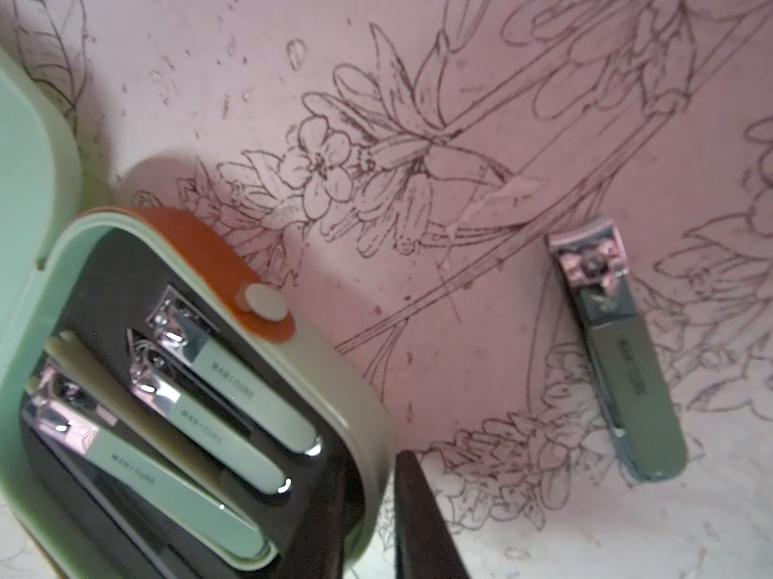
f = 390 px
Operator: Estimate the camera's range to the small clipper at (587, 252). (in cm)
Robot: 8.0
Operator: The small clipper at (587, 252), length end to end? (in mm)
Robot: 54
